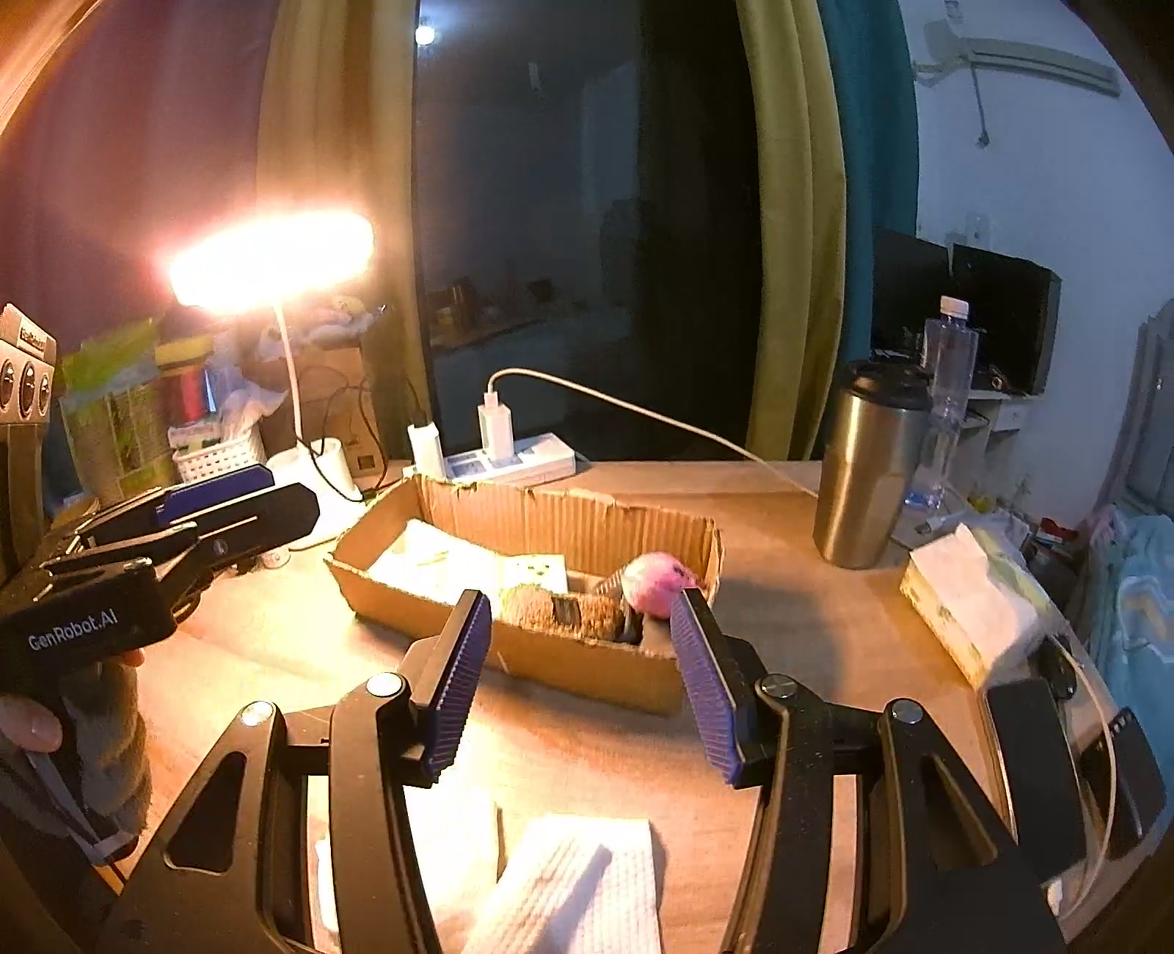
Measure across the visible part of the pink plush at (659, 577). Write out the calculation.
Physical size ~ 3.8 cm
Opposite edges: (631, 607), (676, 559)
Size in pixels = sqrt((676 - 631)**2 + (607 - 559)**2) = 66 px
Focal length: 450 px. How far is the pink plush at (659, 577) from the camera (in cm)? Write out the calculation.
Depth = focal length * physical size / size in pixels = 450 * 3.8 / 66 = 25.9 cm
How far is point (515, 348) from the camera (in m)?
0.78
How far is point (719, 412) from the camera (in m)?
0.96
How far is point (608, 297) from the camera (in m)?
0.80
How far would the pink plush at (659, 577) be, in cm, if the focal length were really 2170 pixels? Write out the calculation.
Depth = focal length * physical size / size in pixels = 2170 * 3.8 / 66 = 124.9 cm
